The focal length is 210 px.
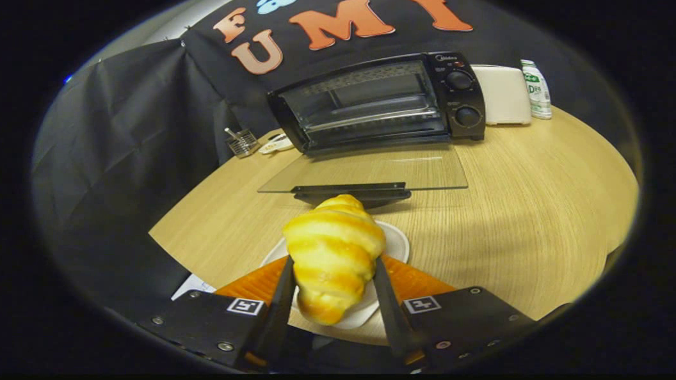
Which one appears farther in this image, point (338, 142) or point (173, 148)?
point (173, 148)

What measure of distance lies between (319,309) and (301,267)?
0.108ft

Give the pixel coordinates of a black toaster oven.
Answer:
[378,103]

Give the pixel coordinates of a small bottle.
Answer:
[537,89]

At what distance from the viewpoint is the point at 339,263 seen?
0.114m

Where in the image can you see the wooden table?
(528, 205)

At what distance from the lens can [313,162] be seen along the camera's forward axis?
0.440 metres

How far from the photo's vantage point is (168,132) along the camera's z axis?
81.8 centimetres

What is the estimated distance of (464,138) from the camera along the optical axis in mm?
321

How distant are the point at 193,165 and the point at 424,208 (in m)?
1.191

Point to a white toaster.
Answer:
(502, 94)

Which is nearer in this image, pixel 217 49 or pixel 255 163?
pixel 255 163

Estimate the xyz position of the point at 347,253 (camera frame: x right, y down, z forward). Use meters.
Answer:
(0.006, 0.042, 0.118)

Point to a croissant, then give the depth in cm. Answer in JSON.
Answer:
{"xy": [333, 256], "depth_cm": 11.6}

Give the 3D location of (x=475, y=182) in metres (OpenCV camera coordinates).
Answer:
(0.195, -0.012, 0.252)

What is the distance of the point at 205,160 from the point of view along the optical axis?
103.4cm

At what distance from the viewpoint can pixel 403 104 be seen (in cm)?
35.6

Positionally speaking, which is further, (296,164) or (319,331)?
(296,164)

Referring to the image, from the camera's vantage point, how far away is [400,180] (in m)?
0.310

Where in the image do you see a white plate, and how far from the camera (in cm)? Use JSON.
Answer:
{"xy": [397, 244], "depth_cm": 21.0}

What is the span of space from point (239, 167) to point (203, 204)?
177 millimetres

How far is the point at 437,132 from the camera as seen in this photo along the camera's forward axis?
312 millimetres

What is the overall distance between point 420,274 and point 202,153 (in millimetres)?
1265
